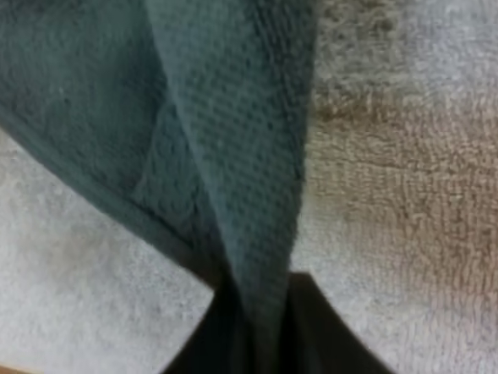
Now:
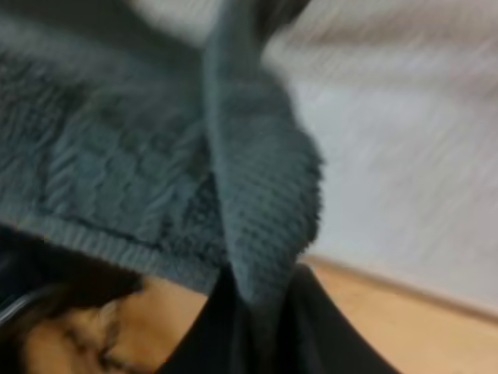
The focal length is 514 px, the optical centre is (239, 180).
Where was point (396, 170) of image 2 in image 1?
[11, 225]
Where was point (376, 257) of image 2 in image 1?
[18, 344]
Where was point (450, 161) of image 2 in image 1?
[68, 206]
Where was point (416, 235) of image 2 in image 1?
[54, 310]
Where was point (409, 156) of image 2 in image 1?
[22, 205]
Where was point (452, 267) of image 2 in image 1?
[101, 347]
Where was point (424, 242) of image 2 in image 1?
[64, 318]
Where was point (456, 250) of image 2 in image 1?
[100, 325]
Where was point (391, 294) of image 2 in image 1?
out of view
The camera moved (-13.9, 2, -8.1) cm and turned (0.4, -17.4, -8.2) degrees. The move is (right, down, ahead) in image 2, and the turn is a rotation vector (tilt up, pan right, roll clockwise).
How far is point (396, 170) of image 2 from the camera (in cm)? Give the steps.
In image 1: (11, 225)
Lens distortion: small
Without the rotation = (11, 225) rotated by (-0.4, 17.4, 8.2) degrees = (176, 205)
Parallax in x = 176 − 396 = -220 px
Pixels from centre = 176 − 239 = -63 px
Depth = (focal length × move right − pixels from centre × move ahead) ÷ parallax = (514 × (-13.9) − (-63) × (-8.1)) ÷ (-220) = (-7144.6 − 510.3) ÷ (-220) = -7654.9 ÷ (-220) = 34.8 cm
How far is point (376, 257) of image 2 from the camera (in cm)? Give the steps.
In image 1: (18, 344)
Lens distortion: small
Without the rotation = (18, 344) rotated by (-0.4, 17.4, 8.2) degrees = (166, 314)
Parallax in x = 166 − 376 = -210 px
Pixels from centre = 166 − 239 = -73 px
Depth = (focal length × move right − pixels from centre × move ahead) ÷ parallax = (514 × (-13.9) − (-73) × (-8.1)) ÷ (-210) = (-7144.6 − 591.3) ÷ (-210) = -7735.9 ÷ (-210) = 36.8 cm
